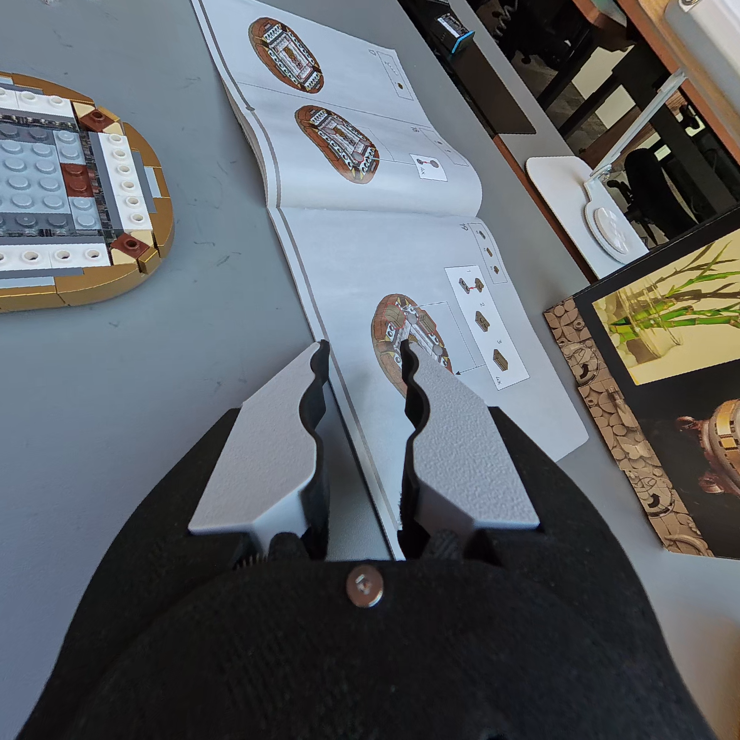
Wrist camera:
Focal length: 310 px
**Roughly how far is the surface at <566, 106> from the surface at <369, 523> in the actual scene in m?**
3.878 m

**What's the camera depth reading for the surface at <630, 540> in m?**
0.209 m

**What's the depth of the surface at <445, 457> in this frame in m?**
0.077 m

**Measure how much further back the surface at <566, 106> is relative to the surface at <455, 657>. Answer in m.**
2.656 m

